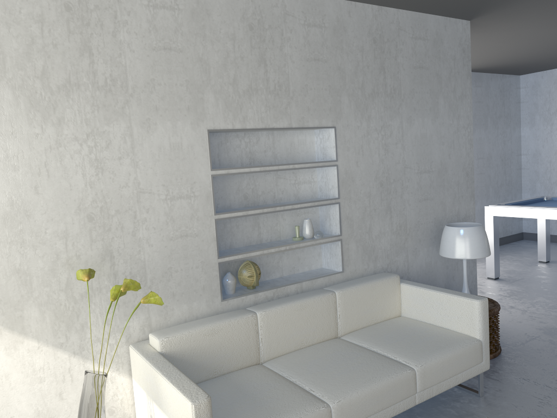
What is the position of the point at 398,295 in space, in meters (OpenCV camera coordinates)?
(0.81, 0.58, 3.27)

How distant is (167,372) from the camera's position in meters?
2.10

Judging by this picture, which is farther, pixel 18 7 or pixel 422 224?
pixel 422 224

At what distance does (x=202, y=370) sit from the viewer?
2477 millimetres

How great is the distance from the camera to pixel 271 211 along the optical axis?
2.95 m

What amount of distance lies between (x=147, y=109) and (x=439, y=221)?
2.45 meters

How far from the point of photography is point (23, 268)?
87.2 inches

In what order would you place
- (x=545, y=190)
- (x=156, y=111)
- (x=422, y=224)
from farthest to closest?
(x=545, y=190) → (x=422, y=224) → (x=156, y=111)

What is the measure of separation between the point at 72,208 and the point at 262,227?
4.06 ft

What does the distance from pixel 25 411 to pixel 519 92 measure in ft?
24.5

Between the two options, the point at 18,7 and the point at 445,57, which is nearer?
the point at 18,7

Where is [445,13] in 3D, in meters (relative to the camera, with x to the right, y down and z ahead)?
(1.27, -1.49, 3.68)

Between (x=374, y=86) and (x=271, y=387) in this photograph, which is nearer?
(x=271, y=387)

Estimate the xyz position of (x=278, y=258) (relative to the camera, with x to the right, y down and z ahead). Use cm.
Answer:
(0, 33, 325)

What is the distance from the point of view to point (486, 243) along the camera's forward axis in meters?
3.36

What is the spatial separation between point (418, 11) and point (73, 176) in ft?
8.88

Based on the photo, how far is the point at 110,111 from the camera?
7.86ft

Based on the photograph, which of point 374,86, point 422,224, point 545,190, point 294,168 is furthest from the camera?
point 545,190

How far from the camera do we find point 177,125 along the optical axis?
2.59 meters

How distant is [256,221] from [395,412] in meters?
1.39

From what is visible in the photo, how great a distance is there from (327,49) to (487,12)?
1.51 m

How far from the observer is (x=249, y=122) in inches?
112

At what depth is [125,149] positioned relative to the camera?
96.3 inches
